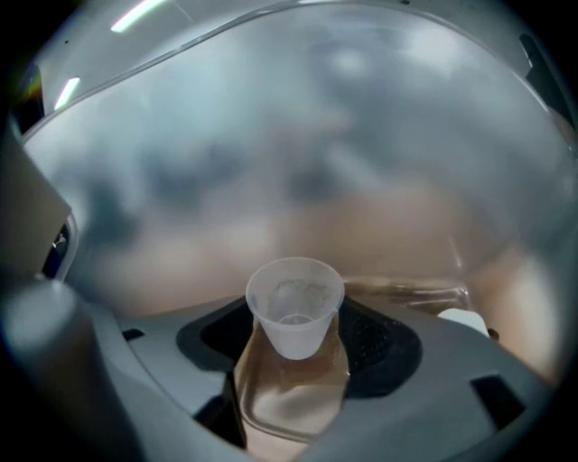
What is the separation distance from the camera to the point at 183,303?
19.2 cm

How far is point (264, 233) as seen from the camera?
0.842 feet

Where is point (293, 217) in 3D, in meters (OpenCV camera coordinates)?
(-0.001, -0.021, 0.252)

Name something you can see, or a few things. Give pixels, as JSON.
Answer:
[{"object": "small translucent cup", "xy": [295, 310]}]

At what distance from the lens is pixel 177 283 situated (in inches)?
8.67

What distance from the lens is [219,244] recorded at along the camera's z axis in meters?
0.261

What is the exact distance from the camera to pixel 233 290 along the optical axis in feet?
0.666

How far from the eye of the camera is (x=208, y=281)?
217mm

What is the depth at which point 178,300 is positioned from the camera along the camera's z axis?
197mm

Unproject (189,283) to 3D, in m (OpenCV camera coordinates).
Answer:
(-0.207, 0.108, 0.218)

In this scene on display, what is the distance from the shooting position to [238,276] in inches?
8.58
